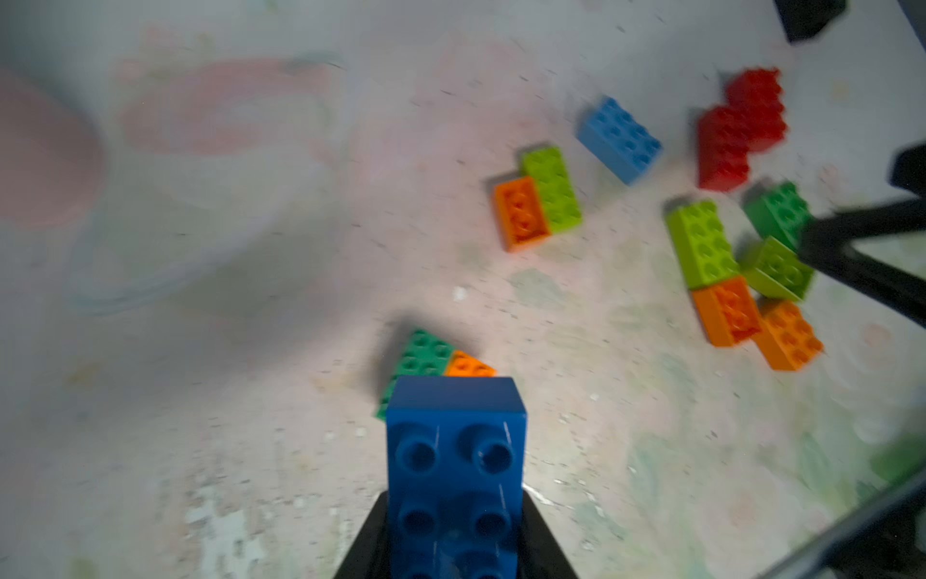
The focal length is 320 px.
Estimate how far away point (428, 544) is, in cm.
7.3
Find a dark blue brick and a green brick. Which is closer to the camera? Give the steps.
Dark blue brick: at (455, 450), depth ≈ 7.2 cm
Green brick: at (423, 353), depth ≈ 22.2 cm
Depths: 7.2 < 22.2
Closer: dark blue brick
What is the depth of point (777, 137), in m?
0.276
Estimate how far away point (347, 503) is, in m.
0.247
